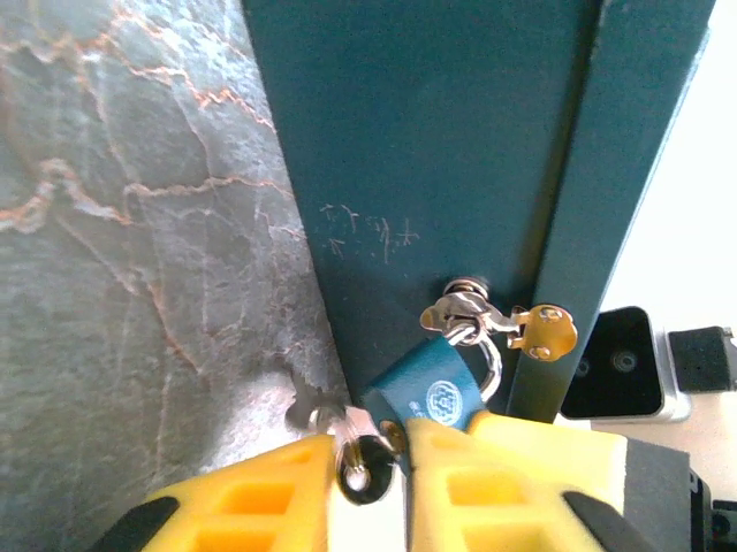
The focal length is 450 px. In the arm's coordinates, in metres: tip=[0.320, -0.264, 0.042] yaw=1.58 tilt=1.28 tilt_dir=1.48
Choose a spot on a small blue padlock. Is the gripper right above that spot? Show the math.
Small blue padlock: at (435, 393)
Spot straight below the gripper: (362, 442)
Gap right in the image ~ 0.016 m
Gap up in the image ~ 0.002 m
Image right, in the arm's axes = (cos(yaw), sin(yaw)) = (cos(1.58), sin(1.58)) = (-0.009, 1.000)
Image up, in the arm's axes = (-sin(yaw), cos(yaw)) = (-1.000, -0.009)
Move = gap right * image right + gap up * image up = 0.016 * (-0.009, 1.000) + 0.002 * (-1.000, -0.009) = (-0.002, 0.016) m
Target = tip + move = (0.320, -0.264) + (-0.002, 0.016) = (0.318, -0.248) m
Distance to move = sqrt((-0.002)**2 + 0.016**2) = 0.016 m
Lined up (within 0.02 m)? 0.016 < 0.02, so yes
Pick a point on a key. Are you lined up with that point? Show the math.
Key: at (366, 466)
Spot straight below the gripper: (362, 442)
Gap right in the image ~ -0.001 m
Gap up in the image ~ -0.006 m
Image right, in the arm's axes = (cos(yaw), sin(yaw)) = (cos(1.58), sin(1.58)) = (-0.009, 1.000)
Image up, in the arm's axes = (-sin(yaw), cos(yaw)) = (-1.000, -0.009)
Move = gap right * image right + gap up * image up = -0.001 * (-0.009, 1.000) + (-0.006) * (-1.000, -0.009) = (0.006, -0.001) m
Target = tip + move = (0.320, -0.264) + (0.006, -0.001) = (0.326, -0.265) m
Distance to move = sqrt(0.006**2 + (-0.001)**2) = 0.006 m
Lined up (within 0.02 m)? 0.006 < 0.02, so yes
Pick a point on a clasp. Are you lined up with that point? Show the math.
Clasp: at (466, 311)
Spot straight below the gripper: (362, 442)
Gap right in the image ~ 0.029 m
Gap up in the image ~ 0.017 m
Image right, in the arm's axes = (cos(yaw), sin(yaw)) = (cos(1.58), sin(1.58)) = (-0.009, 1.000)
Image up, in the arm's axes = (-sin(yaw), cos(yaw)) = (-1.000, -0.009)
Move = gap right * image right + gap up * image up = 0.029 * (-0.009, 1.000) + 0.017 * (-1.000, -0.009) = (-0.017, 0.029) m
Target = tip + move = (0.320, -0.264) + (-0.017, 0.029) = (0.303, -0.235) m
Distance to move = sqrt((-0.017)**2 + 0.029**2) = 0.034 m
Lined up (within 0.02 m)? 0.034 >= 0.02, so no
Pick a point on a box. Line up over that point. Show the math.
Box: at (438, 173)
Spot straight below the gripper: (362, 442)
Gap right in the image ~ 0.025 m
Gap up in the image ~ 0.050 m
Image right, in the arm's axes = (cos(yaw), sin(yaw)) = (cos(1.58), sin(1.58)) = (-0.009, 1.000)
Image up, in the arm's axes = (-sin(yaw), cos(yaw)) = (-1.000, -0.009)
Move = gap right * image right + gap up * image up = 0.025 * (-0.009, 1.000) + 0.050 * (-1.000, -0.009) = (-0.050, 0.025) m
Target = tip + move = (0.320, -0.264) + (-0.050, 0.025) = (0.270, -0.239) m
Distance to move = sqrt((-0.050)**2 + 0.025**2) = 0.056 m
Already lined up (within 0.02 m)? 0.056 >= 0.02, so no
